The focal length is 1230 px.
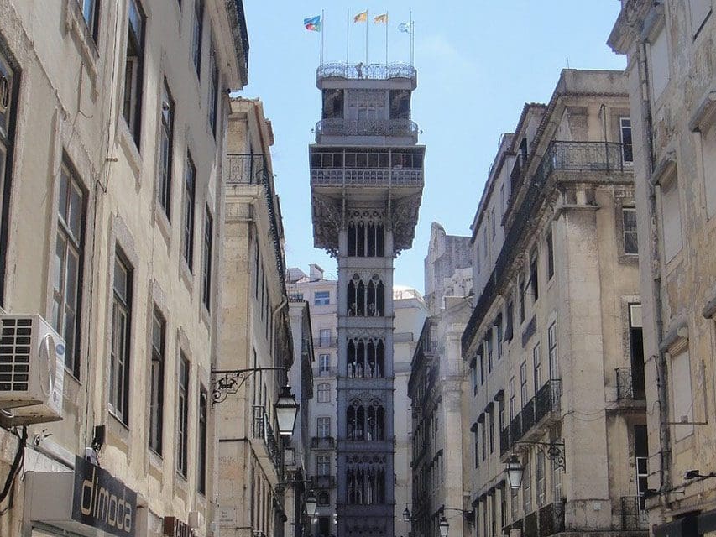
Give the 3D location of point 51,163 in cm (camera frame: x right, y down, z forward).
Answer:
(-227, -78, 914)

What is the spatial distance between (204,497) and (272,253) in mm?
14557

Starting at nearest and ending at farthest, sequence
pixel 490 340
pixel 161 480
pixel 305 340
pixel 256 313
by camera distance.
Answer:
pixel 161 480 < pixel 256 313 < pixel 490 340 < pixel 305 340

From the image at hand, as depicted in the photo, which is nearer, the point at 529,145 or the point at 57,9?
the point at 57,9

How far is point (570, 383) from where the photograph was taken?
30.0m

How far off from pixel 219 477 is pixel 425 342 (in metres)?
46.6

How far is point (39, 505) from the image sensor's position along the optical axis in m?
8.39

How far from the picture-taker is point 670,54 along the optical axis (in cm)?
1983

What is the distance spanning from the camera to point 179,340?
628 inches

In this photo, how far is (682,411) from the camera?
62.9ft

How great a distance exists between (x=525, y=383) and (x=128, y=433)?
82.7 feet

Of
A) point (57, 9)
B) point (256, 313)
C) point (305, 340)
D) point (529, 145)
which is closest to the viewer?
point (57, 9)

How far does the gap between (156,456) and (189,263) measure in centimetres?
383

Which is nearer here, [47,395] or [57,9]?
[47,395]

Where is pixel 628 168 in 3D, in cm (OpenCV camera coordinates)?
(684, -254, 3105)

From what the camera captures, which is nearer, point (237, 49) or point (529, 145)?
point (237, 49)

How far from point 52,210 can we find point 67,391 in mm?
1535

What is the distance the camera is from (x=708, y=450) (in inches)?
687

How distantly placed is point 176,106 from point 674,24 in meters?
8.45

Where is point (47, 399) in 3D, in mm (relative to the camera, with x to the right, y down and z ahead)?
(-1884, 797, 7477)

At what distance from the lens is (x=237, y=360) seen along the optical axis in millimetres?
26726

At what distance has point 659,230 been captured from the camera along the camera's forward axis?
67.2 ft

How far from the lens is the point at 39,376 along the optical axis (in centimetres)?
737
